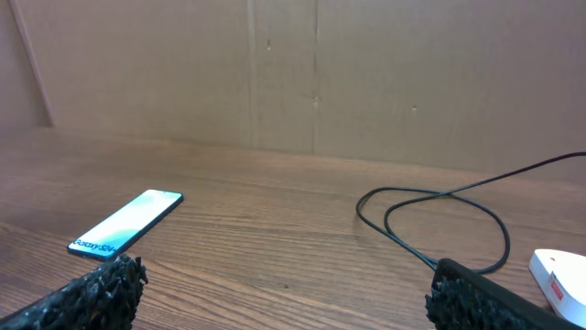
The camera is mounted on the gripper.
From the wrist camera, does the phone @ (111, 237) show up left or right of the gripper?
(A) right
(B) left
B
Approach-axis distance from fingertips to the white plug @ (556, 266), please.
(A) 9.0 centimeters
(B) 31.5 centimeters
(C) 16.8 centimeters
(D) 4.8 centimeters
C
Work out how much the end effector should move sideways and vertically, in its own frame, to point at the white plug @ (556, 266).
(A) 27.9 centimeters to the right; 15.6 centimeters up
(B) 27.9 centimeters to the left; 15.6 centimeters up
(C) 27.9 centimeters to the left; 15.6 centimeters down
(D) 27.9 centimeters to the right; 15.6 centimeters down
D
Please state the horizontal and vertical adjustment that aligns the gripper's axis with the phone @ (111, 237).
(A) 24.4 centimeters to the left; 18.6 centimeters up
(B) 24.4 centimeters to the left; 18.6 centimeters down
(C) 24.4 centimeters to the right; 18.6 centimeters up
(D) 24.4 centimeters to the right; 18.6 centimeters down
B
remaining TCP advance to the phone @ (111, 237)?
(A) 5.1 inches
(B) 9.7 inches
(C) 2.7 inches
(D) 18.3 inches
B
